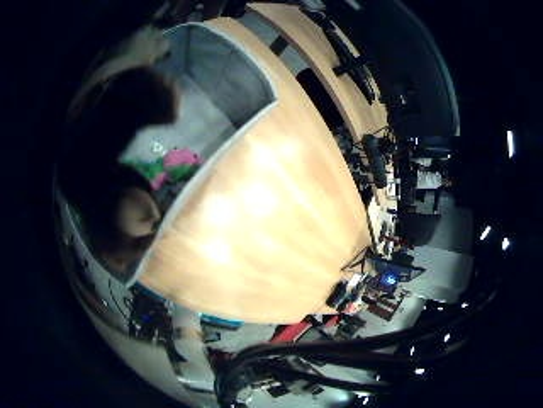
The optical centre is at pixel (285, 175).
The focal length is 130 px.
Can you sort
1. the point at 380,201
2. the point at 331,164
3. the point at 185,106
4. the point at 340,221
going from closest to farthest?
1. the point at 185,106
2. the point at 331,164
3. the point at 340,221
4. the point at 380,201

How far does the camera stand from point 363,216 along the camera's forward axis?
663mm

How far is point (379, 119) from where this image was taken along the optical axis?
61.2 cm

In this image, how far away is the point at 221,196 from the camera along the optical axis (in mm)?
263

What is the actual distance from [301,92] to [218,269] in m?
0.573

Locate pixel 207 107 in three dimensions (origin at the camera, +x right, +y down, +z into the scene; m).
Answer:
(-0.168, -0.171, 0.223)

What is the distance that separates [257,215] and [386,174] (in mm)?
601

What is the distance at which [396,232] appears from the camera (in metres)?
2.152

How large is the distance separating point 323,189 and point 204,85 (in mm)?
449

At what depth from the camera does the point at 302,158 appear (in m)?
0.380

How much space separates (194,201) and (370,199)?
1006mm

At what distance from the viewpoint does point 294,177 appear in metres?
0.367

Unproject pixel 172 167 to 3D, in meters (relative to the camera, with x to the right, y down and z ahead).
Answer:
(-0.187, -0.031, 0.166)

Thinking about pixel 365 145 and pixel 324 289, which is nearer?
pixel 365 145

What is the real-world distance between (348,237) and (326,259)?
0.178 m

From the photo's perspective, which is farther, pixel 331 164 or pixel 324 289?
pixel 324 289

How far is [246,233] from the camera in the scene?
300 mm

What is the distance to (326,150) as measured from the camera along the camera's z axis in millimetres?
436

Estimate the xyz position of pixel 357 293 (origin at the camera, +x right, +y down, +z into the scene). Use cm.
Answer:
(71.9, 105.9, 89.8)

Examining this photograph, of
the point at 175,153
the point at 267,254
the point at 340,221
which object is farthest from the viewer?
the point at 340,221

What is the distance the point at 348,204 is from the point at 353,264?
59.1 centimetres

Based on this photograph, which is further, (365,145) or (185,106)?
(365,145)

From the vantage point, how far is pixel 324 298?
0.623 metres
